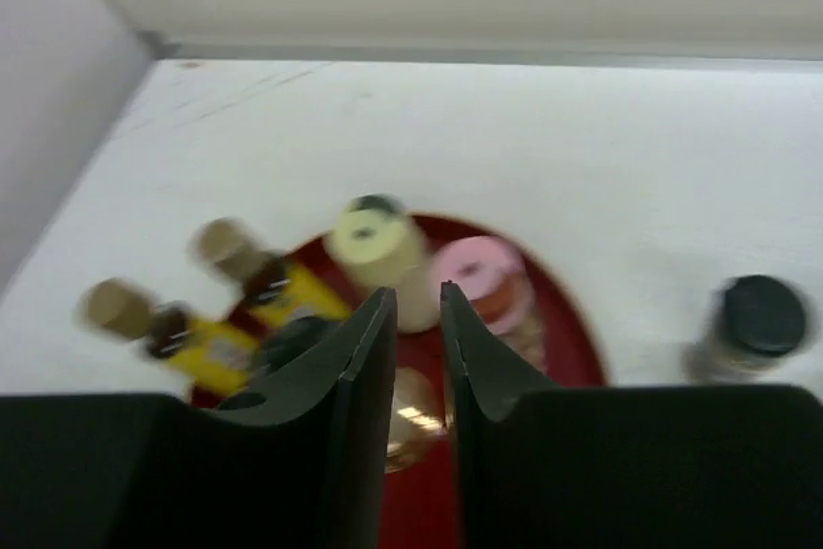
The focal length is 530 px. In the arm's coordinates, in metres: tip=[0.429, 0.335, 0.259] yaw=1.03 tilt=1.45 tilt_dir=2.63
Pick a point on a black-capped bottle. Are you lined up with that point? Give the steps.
Black-capped bottle: at (760, 321)
Where the gripper would land if it went straight down: (517, 449)
Error right in the picture: about 0.128 m
Error up in the picture: about 0.030 m
Picture right, in the arm's axes = (cos(yaw), sin(yaw)) = (cos(1.03), sin(1.03)) = (0.515, 0.857)
Picture up, in the arm's axes = (-sin(yaw), cos(yaw)) = (-0.857, 0.515)
Move = error right * picture right + error up * picture up = 0.128 * (0.515, 0.857) + 0.030 * (-0.857, 0.515) = (0.040, 0.125) m
Target = tip + move = (0.429, 0.335) + (0.040, 0.125) = (0.469, 0.460) m
Distance to move = sqrt(0.040^2 + 0.125^2) = 0.131 m
Lined up (within 0.02 m)? 0.131 >= 0.02, so no
